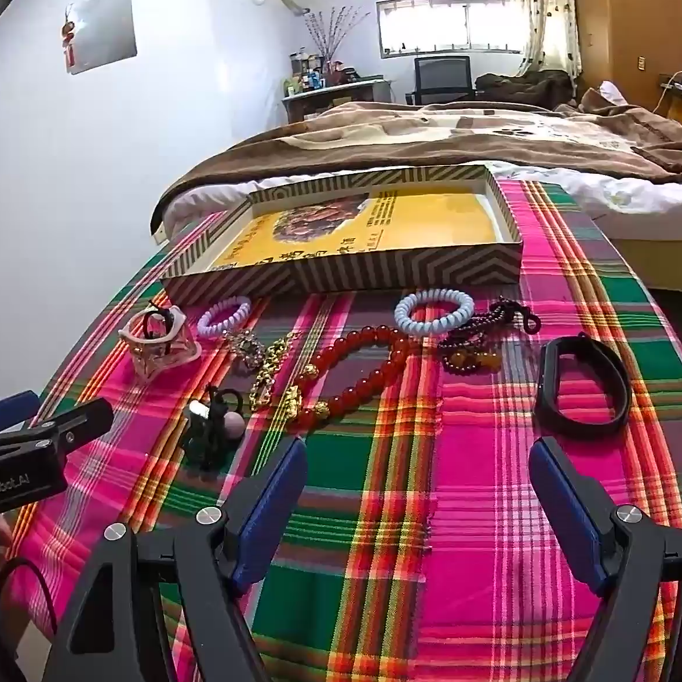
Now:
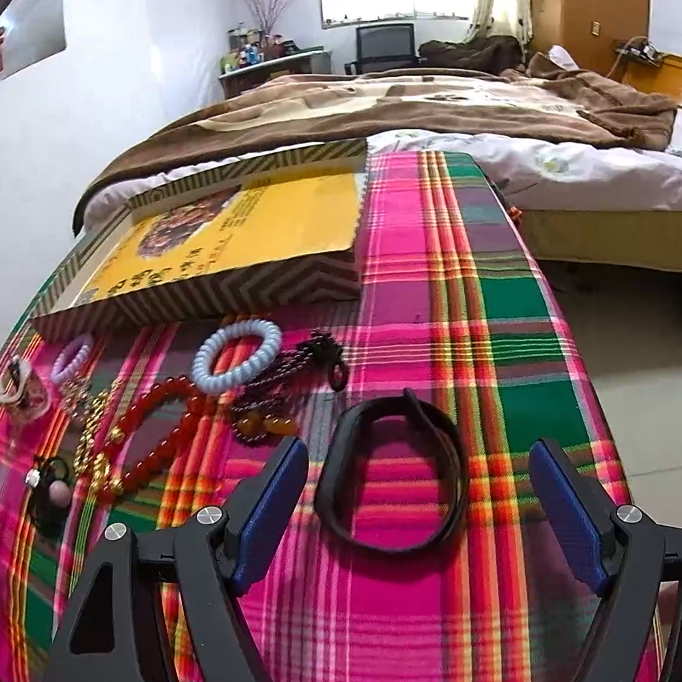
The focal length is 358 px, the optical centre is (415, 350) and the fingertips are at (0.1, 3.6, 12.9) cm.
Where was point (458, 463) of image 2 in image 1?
[623, 381]
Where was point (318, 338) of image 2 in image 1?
[507, 302]
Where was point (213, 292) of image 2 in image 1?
[402, 266]
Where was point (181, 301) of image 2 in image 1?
[366, 271]
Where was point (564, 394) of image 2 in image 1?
[668, 349]
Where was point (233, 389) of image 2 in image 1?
[436, 335]
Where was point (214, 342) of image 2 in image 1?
[408, 302]
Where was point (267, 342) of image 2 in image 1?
[464, 303]
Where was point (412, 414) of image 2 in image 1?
[587, 351]
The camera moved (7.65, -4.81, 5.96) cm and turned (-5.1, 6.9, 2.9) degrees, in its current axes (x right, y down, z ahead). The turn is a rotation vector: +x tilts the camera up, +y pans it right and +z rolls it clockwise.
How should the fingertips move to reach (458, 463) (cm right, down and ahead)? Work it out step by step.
Same point in image 1: (623, 381)
Lens distortion: large, but it mostly cancels out here
Without the rotation = (623, 381) rotated by (5.1, -6.9, -2.9) degrees = (569, 339)
Disparity in y = 339 - 463 = -124 px
Pixels from centre = 339 - 350 = -11 px
Depth = (focal length * move down - pixels from centre * move ahead) / disparity = (358 * (-4.81) - (-11) * 5.96) / (-124) = (-1721.98 - (-65.56)) / (-124) = -1656.42 / (-124) = 13.4 cm
Right of the camera: about 1.7 cm
Down from the camera: about 4.4 cm
From the fingertips = (right, down, depth) - fingertips = (1.7, 4.4, 13.4) - (0.1, 3.6, 12.9) = (1.6, 0.8, 0.5) cm
Between the fingers? yes
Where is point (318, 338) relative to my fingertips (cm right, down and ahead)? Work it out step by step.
Same point in image 1: (507, 302)
Lens distortion: small
Without the rotation = (507, 302) rotated by (5.1, -6.9, -2.9) degrees = (460, 267)
Disparity in x = 460 - 318 = 142 px
Pixels from centre = 460 - 415 = 45 px
Depth = (focal length * move right - pixels from centre * move ahead) / disparity = (358 * 7.65 - 45 * 5.96) / 142 = (2738.7 - 268.2) / 142 = 2470.5 / 142 = 17.4 cm
Right of the camera = (x - centre x) * depth / focal length = (318 - 415) * 17.4 / 358 = -4.7 cm
Down from the camera = (y - centre y) * depth / focal length = (338 - 350) * 17.4 / 358 = -0.6 cm
From the fingertips = (right, down, depth) - fingertips = (-4.7, -0.6, 17.4) - (0.1, 3.6, 12.9) = (-4.8, -4.2, 4.5) cm
Between the fingers? no
